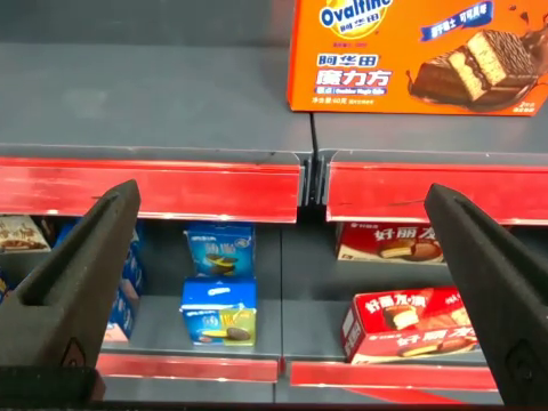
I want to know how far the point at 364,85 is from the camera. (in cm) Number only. 26
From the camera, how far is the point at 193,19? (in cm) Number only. 37
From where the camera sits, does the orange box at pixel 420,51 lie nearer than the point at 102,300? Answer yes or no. no
